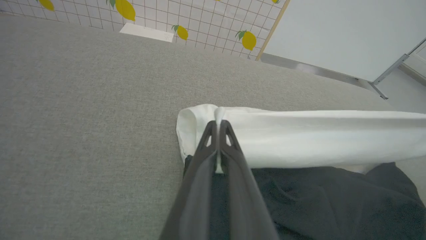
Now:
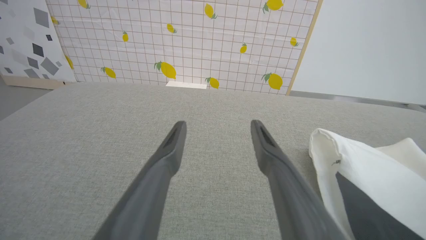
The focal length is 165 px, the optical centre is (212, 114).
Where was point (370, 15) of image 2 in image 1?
out of view
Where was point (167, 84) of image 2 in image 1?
[123, 27]
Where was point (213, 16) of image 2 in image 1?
out of view
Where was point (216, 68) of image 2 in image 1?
[186, 14]
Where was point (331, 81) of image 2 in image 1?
[301, 47]
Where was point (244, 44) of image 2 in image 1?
out of view
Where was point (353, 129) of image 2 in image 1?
[315, 106]
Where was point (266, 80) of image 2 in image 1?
[240, 38]
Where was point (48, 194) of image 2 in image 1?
out of view
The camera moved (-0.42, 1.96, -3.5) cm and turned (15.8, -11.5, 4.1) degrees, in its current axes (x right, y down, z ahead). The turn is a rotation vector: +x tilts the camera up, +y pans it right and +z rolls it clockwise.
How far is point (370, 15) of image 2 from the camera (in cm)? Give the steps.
Match in image 1: out of view, so can't triangulate
Depth ≈ 79.7 cm
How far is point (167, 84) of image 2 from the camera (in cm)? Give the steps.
Match in image 1: (123, 27)
Lens distortion: small
Without the rotation = (123, 27) rotated by (-15.8, 11.5, -4.1) degrees = (164, 88)
Disparity in y = 88 − 84 = 4 px, too small to triangulate
Depth ≈ 86.0 cm
